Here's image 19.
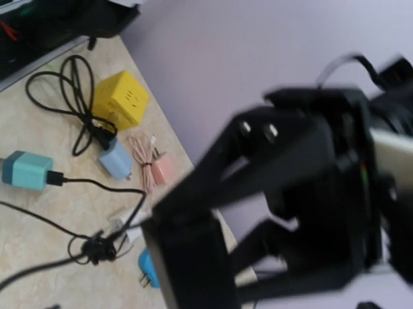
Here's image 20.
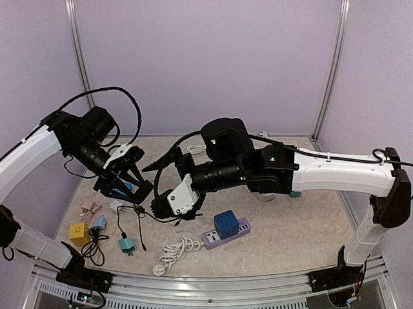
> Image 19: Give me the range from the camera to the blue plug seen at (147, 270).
47.6 centimetres
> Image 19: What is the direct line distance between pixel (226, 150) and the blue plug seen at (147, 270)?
36.9 centimetres
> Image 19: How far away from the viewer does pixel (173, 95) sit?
63.9 centimetres
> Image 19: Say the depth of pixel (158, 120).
60.1 centimetres
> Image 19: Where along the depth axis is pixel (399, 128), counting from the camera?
16.8 centimetres
